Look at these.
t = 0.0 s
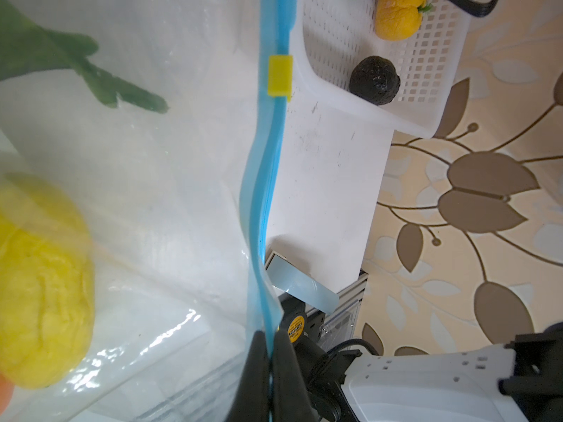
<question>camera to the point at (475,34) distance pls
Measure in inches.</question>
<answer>18.5</answer>
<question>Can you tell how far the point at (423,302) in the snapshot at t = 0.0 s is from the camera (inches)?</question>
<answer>22.5</answer>
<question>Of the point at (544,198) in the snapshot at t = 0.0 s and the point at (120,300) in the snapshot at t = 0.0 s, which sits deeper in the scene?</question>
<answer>point at (544,198) in the snapshot at t = 0.0 s</answer>
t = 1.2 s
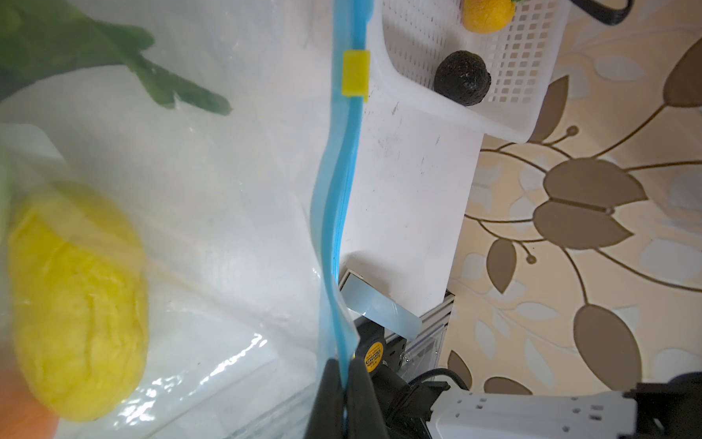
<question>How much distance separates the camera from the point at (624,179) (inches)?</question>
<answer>17.2</answer>
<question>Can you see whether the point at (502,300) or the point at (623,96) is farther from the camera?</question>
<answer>point at (502,300)</answer>
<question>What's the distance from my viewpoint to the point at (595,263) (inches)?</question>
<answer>18.5</answer>
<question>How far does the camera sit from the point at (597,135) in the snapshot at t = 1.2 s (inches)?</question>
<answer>18.0</answer>
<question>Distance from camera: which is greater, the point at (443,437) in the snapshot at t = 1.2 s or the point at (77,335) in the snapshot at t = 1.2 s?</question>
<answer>point at (443,437) in the snapshot at t = 1.2 s</answer>
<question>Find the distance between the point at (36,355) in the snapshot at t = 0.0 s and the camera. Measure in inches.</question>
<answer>5.0</answer>
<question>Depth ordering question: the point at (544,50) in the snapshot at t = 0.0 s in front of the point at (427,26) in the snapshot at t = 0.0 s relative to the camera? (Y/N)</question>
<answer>N.</answer>
